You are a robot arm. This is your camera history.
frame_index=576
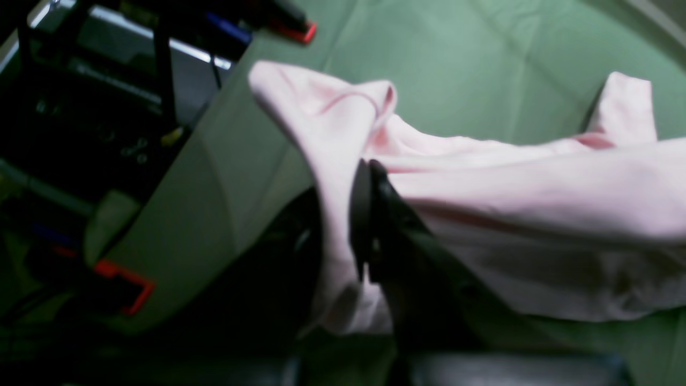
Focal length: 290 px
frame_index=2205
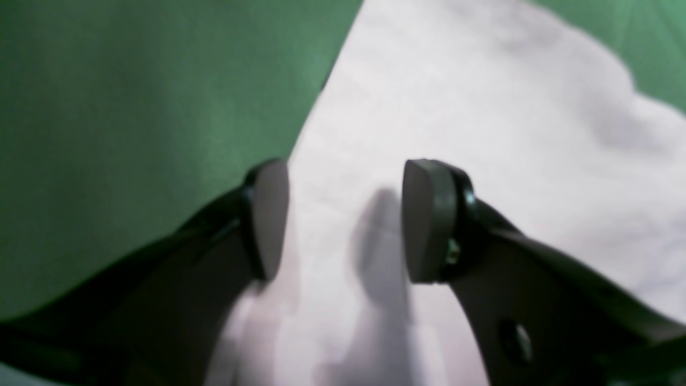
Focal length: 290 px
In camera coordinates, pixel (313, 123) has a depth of 13.0 cm.
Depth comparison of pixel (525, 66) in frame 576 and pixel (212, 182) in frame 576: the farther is pixel (525, 66) in frame 576.
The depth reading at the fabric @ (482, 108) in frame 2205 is 13.8 cm.
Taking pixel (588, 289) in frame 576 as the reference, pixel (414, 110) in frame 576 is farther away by 8.4 cm.
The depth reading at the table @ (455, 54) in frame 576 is 38.0 cm.
